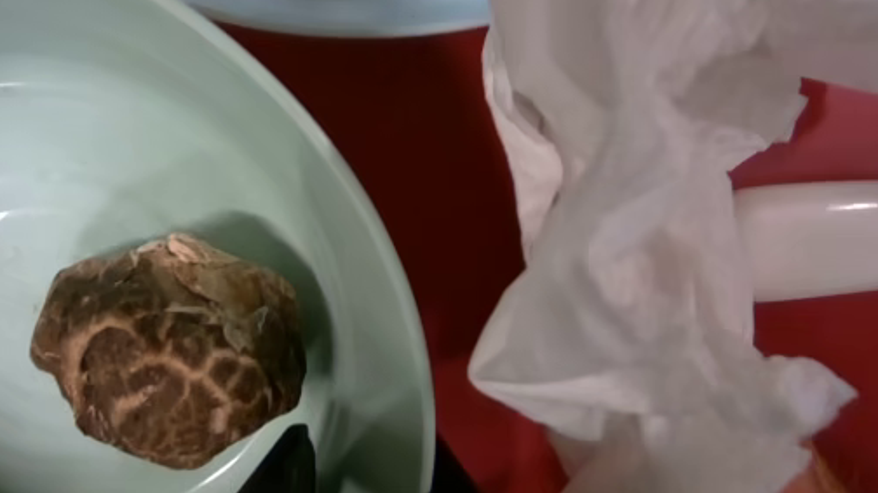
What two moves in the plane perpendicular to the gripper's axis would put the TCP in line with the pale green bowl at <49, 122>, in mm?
left: 58, up: 48
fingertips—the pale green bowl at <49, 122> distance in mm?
82
